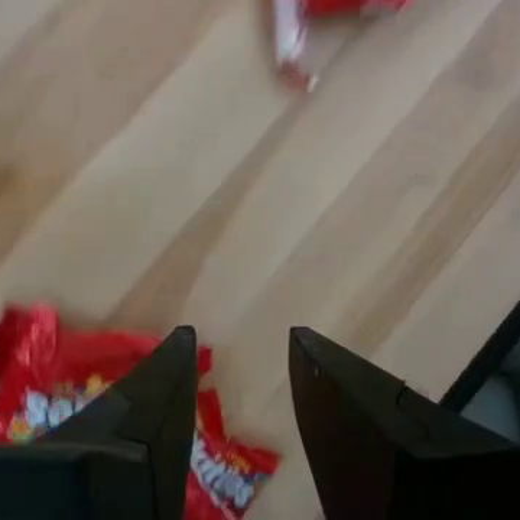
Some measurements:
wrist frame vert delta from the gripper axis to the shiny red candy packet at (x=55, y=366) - Down by 0.038 meters
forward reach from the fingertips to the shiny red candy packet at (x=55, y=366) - 0.051 meters
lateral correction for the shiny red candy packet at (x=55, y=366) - Left
